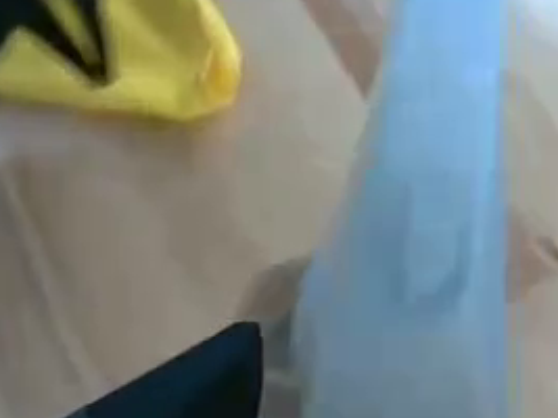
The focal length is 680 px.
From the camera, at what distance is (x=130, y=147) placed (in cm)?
38.2

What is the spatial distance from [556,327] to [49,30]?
0.278 metres

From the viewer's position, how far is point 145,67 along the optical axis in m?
0.375

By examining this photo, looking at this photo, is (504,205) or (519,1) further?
(519,1)

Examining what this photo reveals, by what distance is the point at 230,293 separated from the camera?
0.343m

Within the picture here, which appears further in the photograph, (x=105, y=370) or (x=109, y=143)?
(x=109, y=143)

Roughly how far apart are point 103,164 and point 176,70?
2.43 inches

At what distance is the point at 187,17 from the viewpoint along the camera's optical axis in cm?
36.6

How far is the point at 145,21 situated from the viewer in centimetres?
37.1

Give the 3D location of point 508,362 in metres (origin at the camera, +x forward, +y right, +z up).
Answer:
(0.320, 0.113, -0.076)

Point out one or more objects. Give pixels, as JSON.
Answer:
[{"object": "bottle", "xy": [416, 224]}]

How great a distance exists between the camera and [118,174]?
1.229 feet

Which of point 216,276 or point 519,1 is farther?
point 519,1

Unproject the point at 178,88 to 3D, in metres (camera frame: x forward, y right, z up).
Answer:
(0.378, -0.050, 0.063)

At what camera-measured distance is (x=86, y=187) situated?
14.64 inches

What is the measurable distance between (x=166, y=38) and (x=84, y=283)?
0.131 m

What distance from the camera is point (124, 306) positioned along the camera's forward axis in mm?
342

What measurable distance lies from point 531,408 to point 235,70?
0.235 metres
